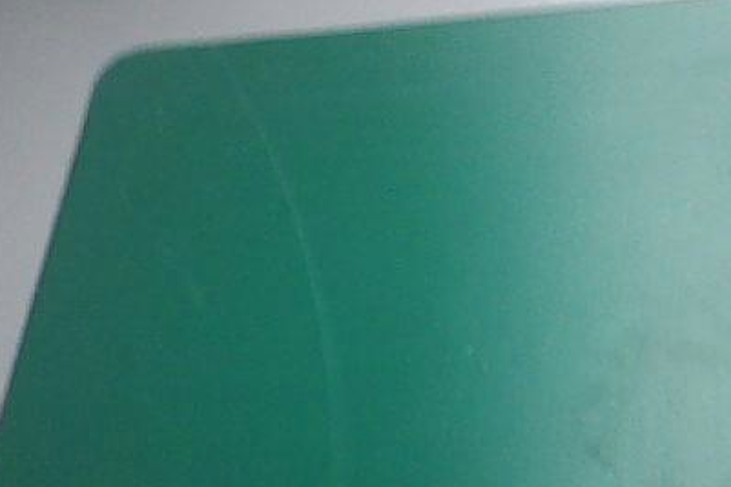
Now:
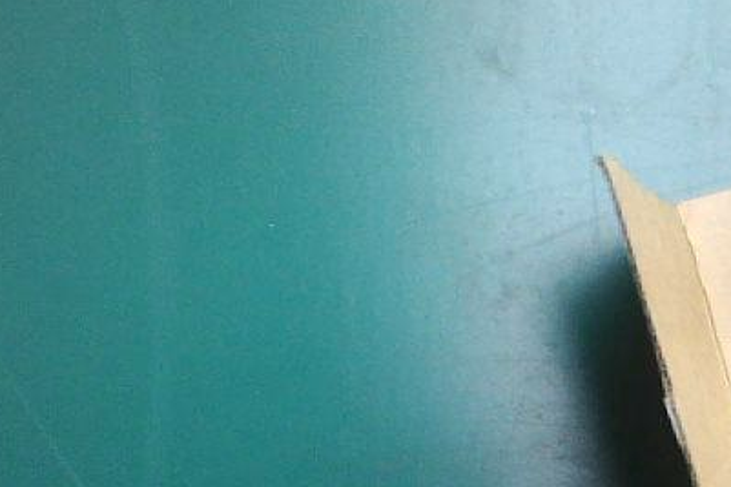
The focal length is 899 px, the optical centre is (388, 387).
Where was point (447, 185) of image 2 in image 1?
out of view
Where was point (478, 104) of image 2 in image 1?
[584, 483]
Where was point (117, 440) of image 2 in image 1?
out of view
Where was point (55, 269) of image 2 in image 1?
out of view
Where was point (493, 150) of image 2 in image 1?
out of view
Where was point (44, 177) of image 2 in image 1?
out of view
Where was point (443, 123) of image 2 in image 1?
out of view
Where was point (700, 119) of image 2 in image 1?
out of view
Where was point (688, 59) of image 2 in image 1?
out of view
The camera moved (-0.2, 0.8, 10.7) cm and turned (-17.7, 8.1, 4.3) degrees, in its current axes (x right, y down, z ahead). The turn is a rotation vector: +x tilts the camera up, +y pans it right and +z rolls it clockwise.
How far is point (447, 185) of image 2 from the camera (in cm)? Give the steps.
In image 1: out of view, so can't triangulate
Depth by eye ~ 31.7 cm
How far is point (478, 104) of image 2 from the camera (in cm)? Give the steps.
In image 1: (584, 483)
Lens distortion: small
Without the rotation = (584, 483) rotated by (17.7, -8.1, -4.3) degrees = (451, 193)
Shift in y = 193 - 104 = 89 px
Pixels from centre = 193 - 387 = -194 px
Depth = (focal length * move down - pixels from centre * move ahead) / shift = (899 * 0.8 - (-194) * 10.7) / 89 = (719.2 - (-2075.8)) / 89 = 2795 / 89 = 31.4 cm
